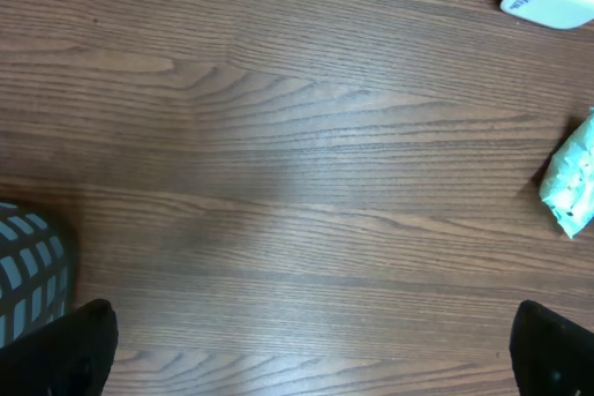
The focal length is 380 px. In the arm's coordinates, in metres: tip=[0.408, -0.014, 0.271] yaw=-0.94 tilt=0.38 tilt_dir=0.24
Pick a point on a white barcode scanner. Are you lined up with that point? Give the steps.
White barcode scanner: at (558, 4)
Spot straight below the gripper: (264, 193)
Gap right in the picture: about 0.266 m
Gap up in the picture: about 0.181 m
Picture right, in the arm's axes = (cos(yaw), sin(yaw)) = (cos(-0.94), sin(-0.94)) = (0.590, -0.808)
Picture up, in the arm's axes = (-sin(yaw), cos(yaw)) = (0.808, 0.590)
Move = gap right * picture right + gap up * picture up = 0.266 * (0.590, -0.808) + 0.181 * (0.808, 0.590) = (0.303, -0.108) m
Target = tip + move = (0.408, -0.014) + (0.303, -0.108) = (0.711, -0.122) m
Distance to move = sqrt(0.303^2 + (-0.108)^2) = 0.322 m
Lined up (within 0.02 m)? 0.322 >= 0.02, so no
